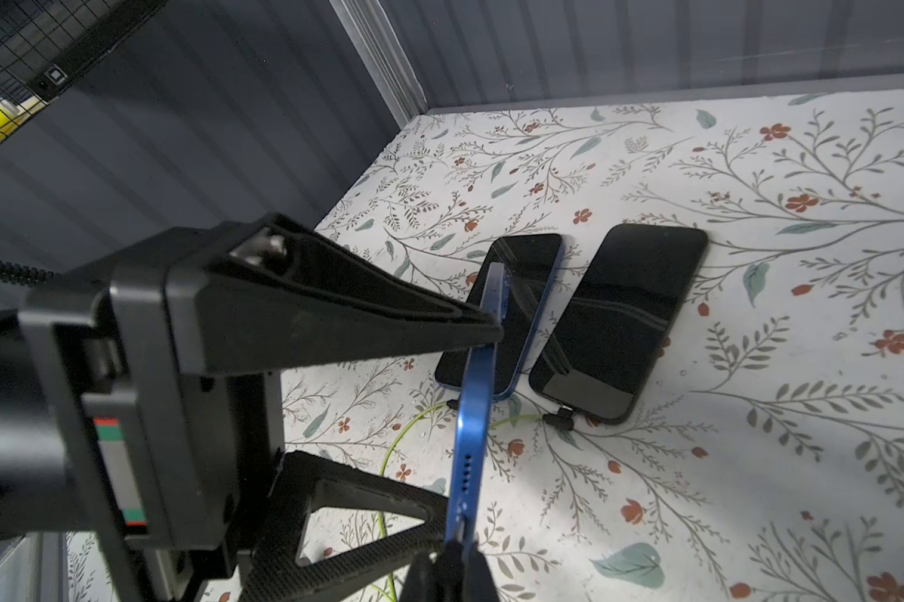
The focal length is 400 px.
| depth at the black phone located at [601, 348] | 26.9 cm |
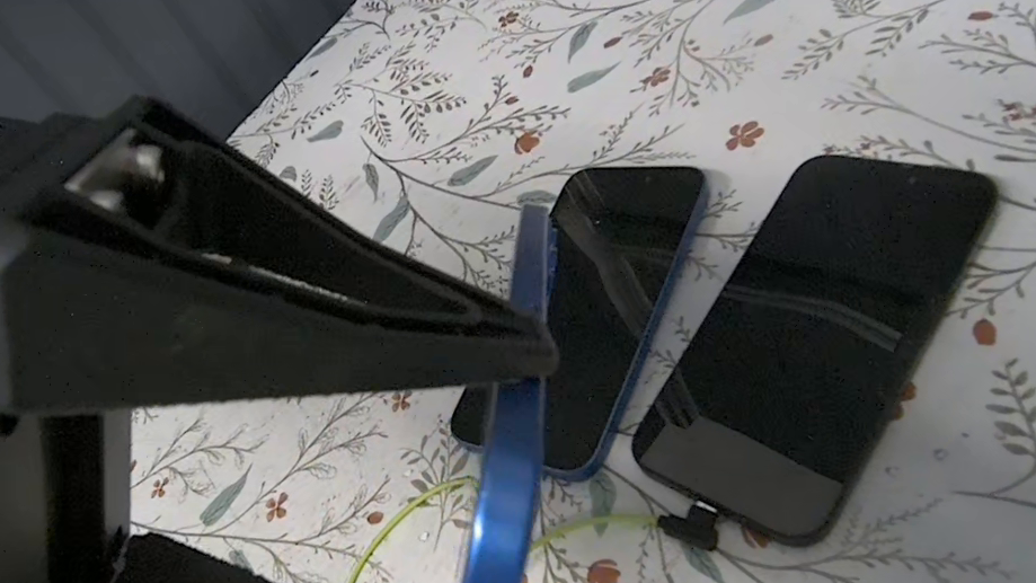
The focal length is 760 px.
| depth at the black phone located at [758, 433] | 26.1 cm |
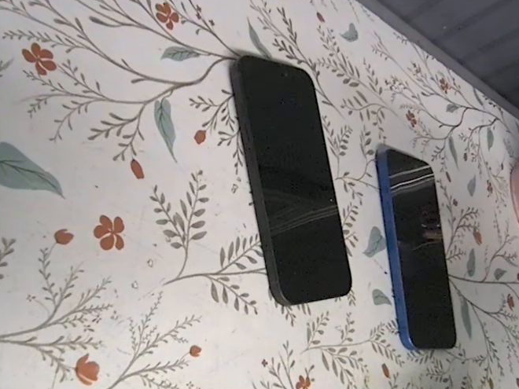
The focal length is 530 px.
| depth at the black phone located at [308, 269] | 32.7 cm |
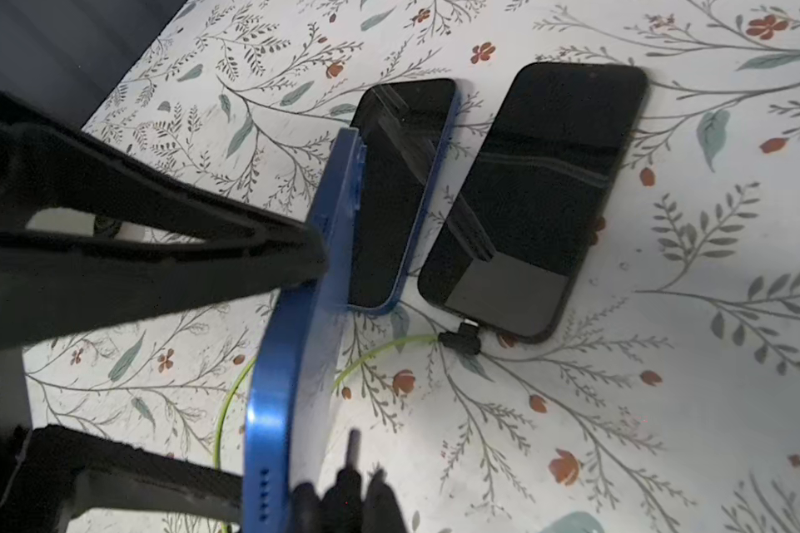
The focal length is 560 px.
| depth at the blue-edged phone located at [294, 370] | 8.9 cm |
